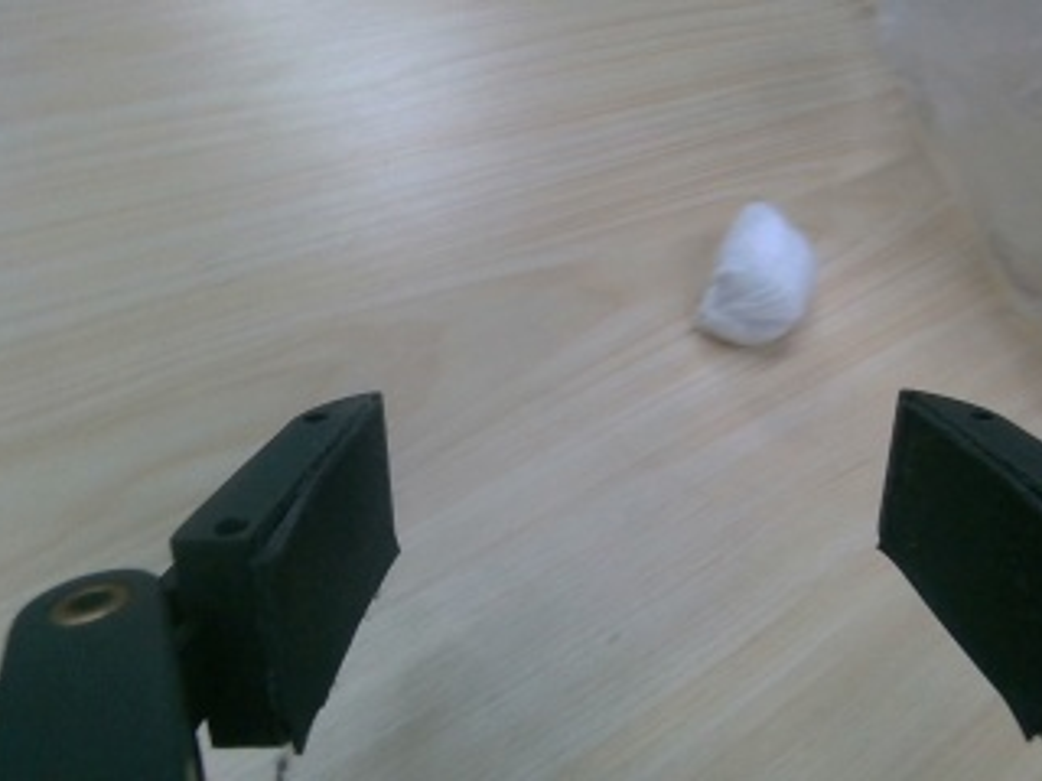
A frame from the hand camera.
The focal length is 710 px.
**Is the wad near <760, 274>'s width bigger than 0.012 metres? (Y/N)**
Y

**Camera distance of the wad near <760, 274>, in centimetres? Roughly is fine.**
19 centimetres

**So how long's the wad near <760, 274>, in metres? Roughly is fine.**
0.04 metres

